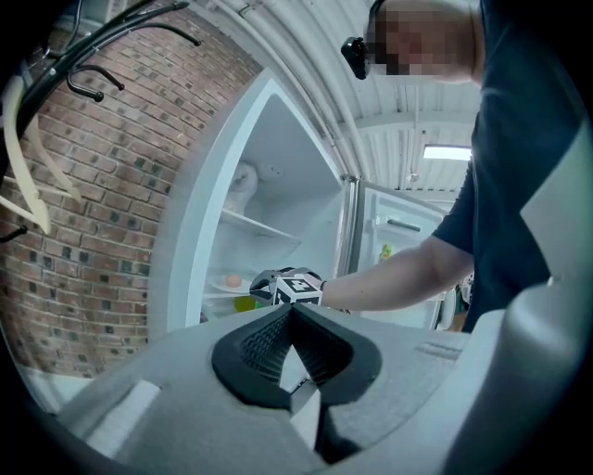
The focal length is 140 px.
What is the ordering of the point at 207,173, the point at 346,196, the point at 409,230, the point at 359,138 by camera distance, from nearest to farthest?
the point at 207,173
the point at 409,230
the point at 346,196
the point at 359,138

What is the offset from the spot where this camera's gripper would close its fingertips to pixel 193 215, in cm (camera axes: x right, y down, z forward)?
(-11.9, -7.5, 2.0)

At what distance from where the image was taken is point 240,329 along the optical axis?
6.7 cm

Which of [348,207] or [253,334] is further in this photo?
[348,207]

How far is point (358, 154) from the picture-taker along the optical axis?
1.712m

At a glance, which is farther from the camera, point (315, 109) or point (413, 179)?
point (413, 179)

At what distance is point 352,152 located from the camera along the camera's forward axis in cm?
180.7

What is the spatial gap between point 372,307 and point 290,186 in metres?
0.512

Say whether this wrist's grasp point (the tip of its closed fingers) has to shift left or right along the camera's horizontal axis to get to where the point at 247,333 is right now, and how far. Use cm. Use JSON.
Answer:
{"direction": "left", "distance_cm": 3.4}

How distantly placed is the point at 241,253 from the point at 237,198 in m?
0.318

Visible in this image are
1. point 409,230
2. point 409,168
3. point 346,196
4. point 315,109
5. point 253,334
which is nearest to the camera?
point 253,334

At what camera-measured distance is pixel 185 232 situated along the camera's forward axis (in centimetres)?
12.7

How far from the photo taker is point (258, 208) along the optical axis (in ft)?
2.363

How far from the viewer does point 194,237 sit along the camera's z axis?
130mm

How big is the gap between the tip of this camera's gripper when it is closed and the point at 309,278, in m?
0.195

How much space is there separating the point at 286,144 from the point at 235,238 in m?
0.480

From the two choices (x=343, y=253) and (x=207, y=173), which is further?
(x=343, y=253)

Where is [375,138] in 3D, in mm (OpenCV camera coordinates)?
(1191, -1458, 1684)

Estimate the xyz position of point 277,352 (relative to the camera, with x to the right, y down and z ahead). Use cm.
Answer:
(-1.3, 8.2, 8.2)

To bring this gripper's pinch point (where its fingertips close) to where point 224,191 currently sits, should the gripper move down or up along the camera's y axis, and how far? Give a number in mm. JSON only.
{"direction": "up", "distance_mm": 107}

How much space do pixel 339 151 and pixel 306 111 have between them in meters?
0.731

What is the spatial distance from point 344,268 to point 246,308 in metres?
0.424

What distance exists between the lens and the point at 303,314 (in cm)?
8.8

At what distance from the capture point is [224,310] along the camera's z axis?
1.722 ft

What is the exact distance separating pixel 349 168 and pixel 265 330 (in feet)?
8.043

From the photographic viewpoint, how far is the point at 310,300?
22.0 centimetres

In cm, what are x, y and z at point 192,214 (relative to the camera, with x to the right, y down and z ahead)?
(-11.2, -2.3, 13.0)
